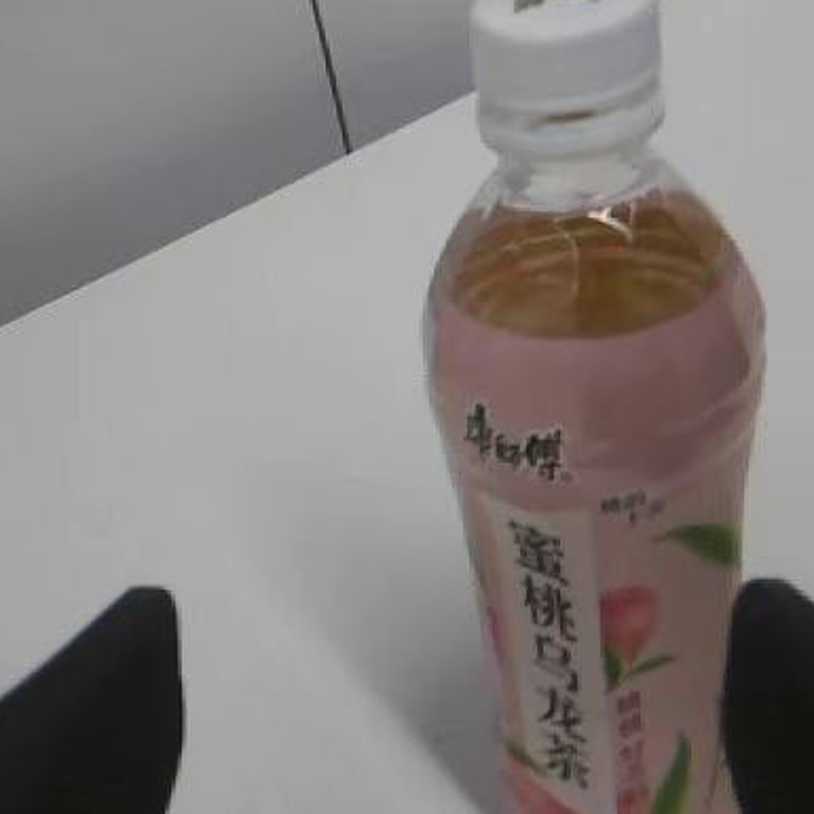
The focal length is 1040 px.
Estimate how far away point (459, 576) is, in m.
0.353
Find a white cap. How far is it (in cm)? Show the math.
Pixel: (563, 37)
Endpoints: (475, 65), (661, 54)
Size in the image = √((661 − 475)² + (65 − 54)²) = 186 px
Real size ≈ 2.8 cm
Depth = focal length × real size ÷ size in the image = 1040 × 2.8 ÷ 186 = 15.7 cm
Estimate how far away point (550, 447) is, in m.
0.175
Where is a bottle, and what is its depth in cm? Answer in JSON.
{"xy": [595, 307], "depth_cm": 16.9}
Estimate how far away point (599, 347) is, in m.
0.169
